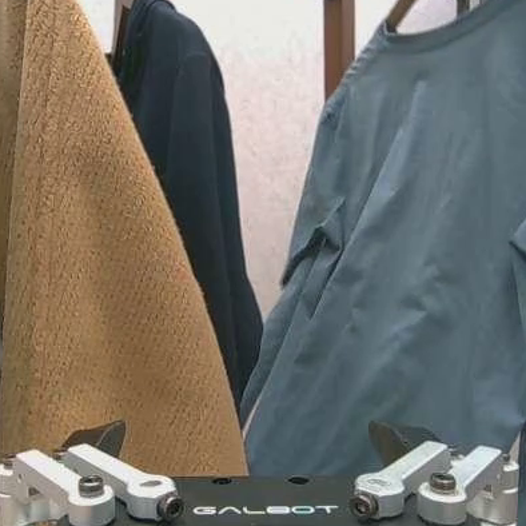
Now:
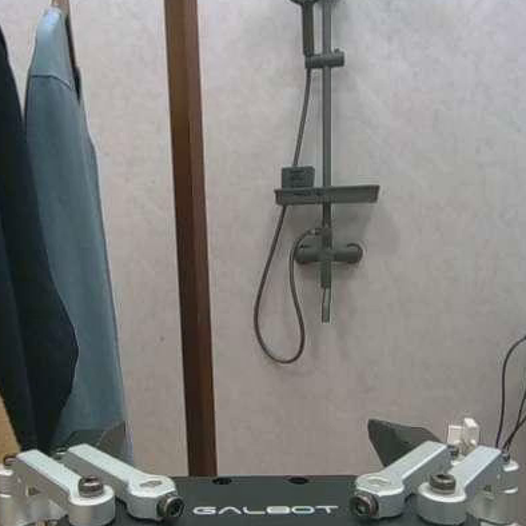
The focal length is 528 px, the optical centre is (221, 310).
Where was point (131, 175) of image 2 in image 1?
[276, 173]
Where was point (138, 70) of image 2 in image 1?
[286, 72]
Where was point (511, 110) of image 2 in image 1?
out of view
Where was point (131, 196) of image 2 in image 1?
[275, 194]
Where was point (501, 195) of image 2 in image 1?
out of view
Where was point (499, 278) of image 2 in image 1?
out of view
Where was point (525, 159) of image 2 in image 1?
out of view
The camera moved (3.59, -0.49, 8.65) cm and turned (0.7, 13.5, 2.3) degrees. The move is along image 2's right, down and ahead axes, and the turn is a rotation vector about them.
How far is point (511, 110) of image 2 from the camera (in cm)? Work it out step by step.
In image 1: out of view, so can't triangulate
Depth ~ 138.4 cm
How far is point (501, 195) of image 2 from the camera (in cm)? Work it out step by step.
In image 1: out of view, so can't triangulate
Depth ~ 142.1 cm
